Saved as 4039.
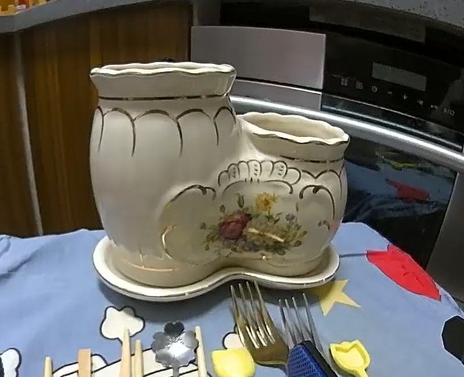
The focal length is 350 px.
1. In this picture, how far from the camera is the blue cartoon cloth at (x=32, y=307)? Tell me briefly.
That's 19.3 centimeters.
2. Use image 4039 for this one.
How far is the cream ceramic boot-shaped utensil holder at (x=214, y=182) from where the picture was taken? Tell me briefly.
19.0 centimeters from the camera.
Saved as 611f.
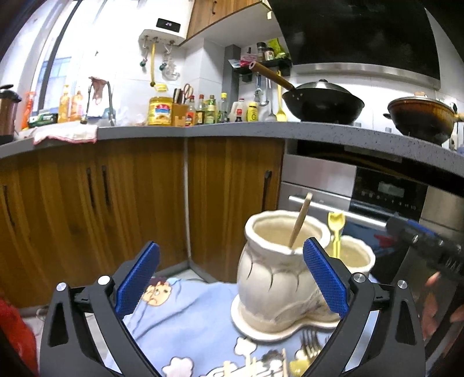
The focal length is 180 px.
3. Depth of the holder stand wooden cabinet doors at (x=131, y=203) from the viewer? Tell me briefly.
About 63.3 centimeters from the camera.
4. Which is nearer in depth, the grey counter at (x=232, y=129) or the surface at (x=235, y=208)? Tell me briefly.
That would be the grey counter at (x=232, y=129).
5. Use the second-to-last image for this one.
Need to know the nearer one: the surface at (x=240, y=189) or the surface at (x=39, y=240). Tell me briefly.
That would be the surface at (x=240, y=189).
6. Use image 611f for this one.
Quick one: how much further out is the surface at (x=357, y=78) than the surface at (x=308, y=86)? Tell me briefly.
10.4 centimeters.
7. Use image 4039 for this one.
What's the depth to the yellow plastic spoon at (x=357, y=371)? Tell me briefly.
It's roughly 18.0 centimeters from the lens.
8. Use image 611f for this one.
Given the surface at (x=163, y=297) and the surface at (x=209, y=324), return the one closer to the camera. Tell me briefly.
Looks like the surface at (x=209, y=324).
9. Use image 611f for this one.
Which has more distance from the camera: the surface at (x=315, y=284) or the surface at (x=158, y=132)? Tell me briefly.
That would be the surface at (x=158, y=132).
